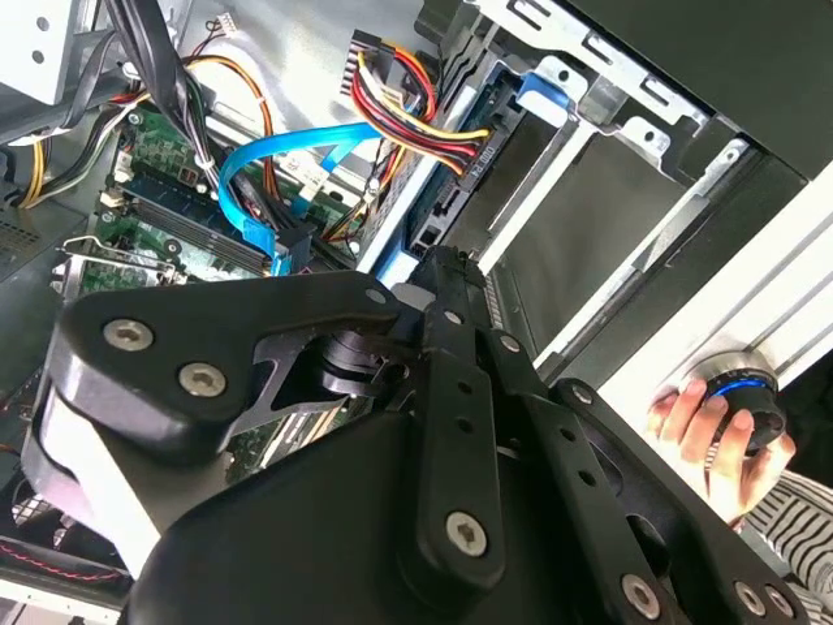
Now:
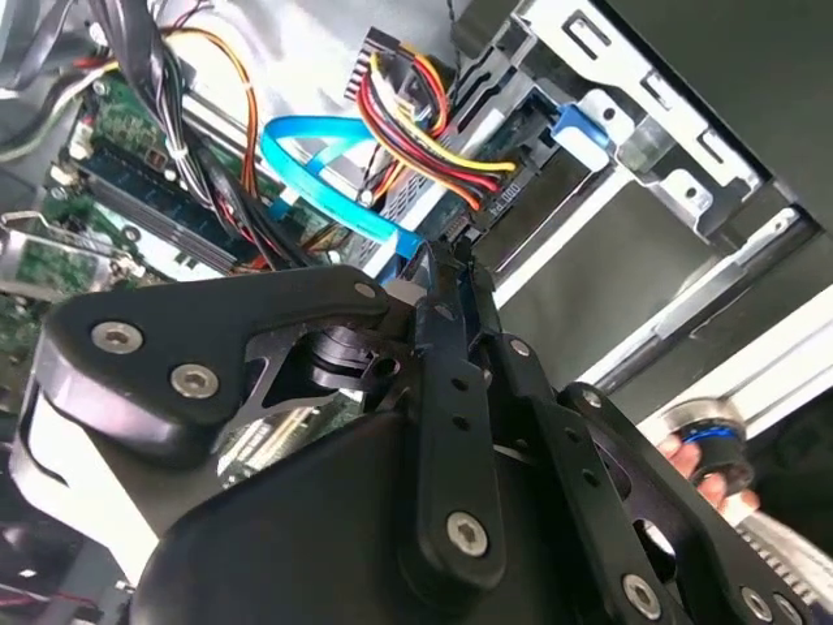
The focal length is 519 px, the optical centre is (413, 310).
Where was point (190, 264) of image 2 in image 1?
[227, 269]
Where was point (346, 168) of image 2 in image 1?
[357, 164]
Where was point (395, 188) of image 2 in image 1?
[398, 173]
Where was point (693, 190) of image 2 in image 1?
[650, 134]
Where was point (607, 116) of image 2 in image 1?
[562, 78]
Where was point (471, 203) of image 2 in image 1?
[456, 170]
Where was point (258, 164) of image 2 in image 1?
[277, 170]
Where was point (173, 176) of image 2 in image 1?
[204, 189]
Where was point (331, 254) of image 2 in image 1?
[349, 242]
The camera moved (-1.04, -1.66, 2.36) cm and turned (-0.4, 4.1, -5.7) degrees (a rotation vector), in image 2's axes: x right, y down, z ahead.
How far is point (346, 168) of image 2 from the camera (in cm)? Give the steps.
Match in image 1: (357, 164)
Lens distortion: small
With the camera's turn undone = (357, 164) rotated by (0.4, -4.1, 5.7) degrees = (334, 152)
Shift in y = 152 - 168 = -16 px
Pixels from centre = 152 - 310 = -158 px
Depth = (focal length · move down - pixels from centre · move ahead) / shift = (519 · (-1.66) - (-158) · 2.36) / (-16) = (-861.54 - (-372.88)) / (-16) = -488.66 / (-16) = 30.5 cm
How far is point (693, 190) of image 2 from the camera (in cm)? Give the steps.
Match in image 1: (650, 134)
Lens distortion: small
With the camera's turn undone = (650, 134) rotated by (0.4, -4.1, 5.7) degrees = (623, 157)
Shift in x = 623 - 693 = -70 px
Pixels from centre = 623 - 413 = 210 px
Depth = (focal length · move right - pixels from centre · move ahead) / shift = (519 · (-1.04) - 210 · 2.36) / (-70) = (-539.76 - 495.6) / (-70) = -1035.36 / (-70) = 14.8 cm
